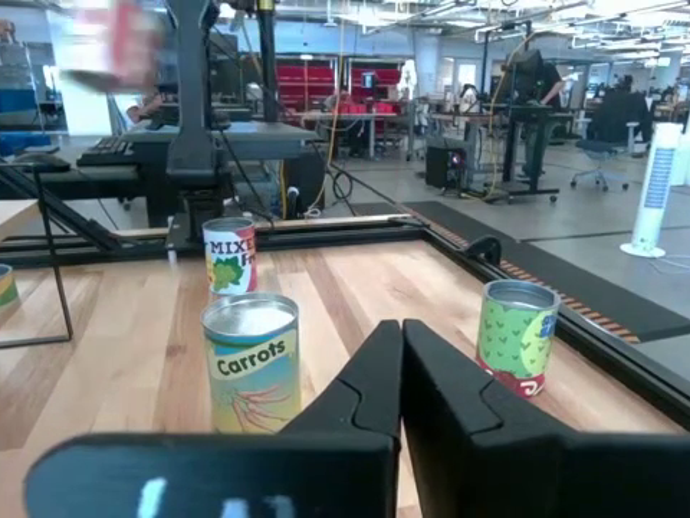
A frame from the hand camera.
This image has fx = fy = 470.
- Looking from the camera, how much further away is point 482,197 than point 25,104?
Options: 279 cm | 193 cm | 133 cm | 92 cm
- 92 cm
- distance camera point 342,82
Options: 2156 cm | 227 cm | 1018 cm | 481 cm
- 481 cm
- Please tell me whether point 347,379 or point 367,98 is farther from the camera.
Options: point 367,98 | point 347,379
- point 367,98
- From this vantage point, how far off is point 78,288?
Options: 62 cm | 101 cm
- 62 cm
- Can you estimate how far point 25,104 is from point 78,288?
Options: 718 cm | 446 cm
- 446 cm
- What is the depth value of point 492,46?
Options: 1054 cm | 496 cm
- 496 cm
